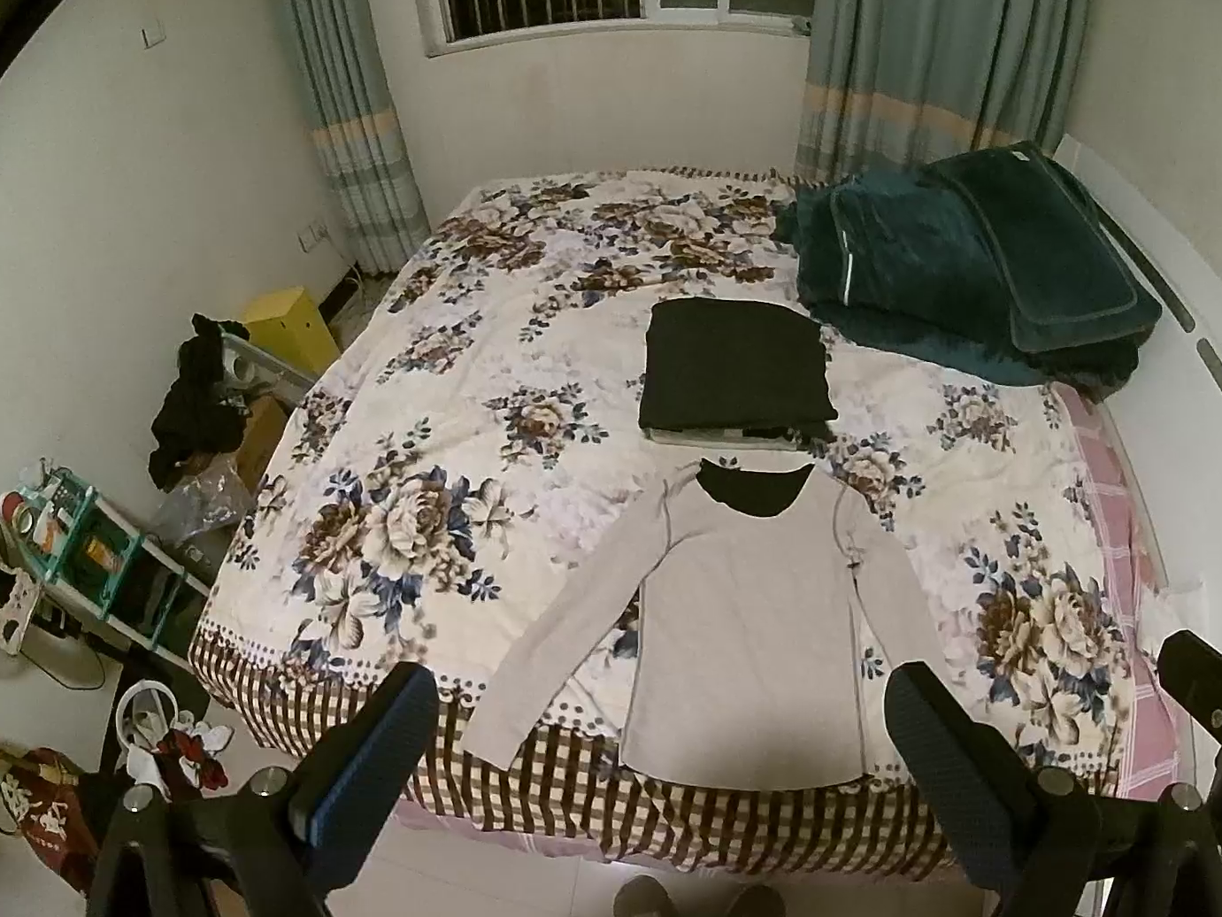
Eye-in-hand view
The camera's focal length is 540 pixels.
What's the camera depth reading for the folded black garment in centimetres?
Answer:
Approximately 81.5 cm
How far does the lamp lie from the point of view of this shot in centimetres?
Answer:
No lamp in view
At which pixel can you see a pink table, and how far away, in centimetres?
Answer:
No pink table in view
Give a pixel on the light grey long-sleeved shirt, and its distance along the optical axis in centimetres.
Answer:
(744, 615), 70.8 cm
